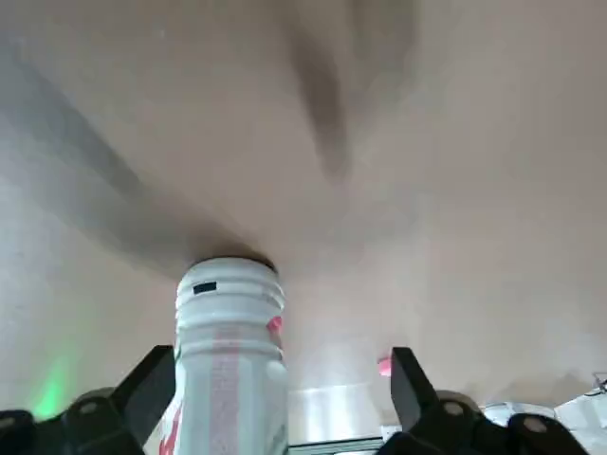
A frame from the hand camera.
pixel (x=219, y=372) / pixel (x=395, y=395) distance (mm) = 94
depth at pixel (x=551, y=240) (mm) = 233
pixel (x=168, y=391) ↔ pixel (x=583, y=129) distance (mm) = 201
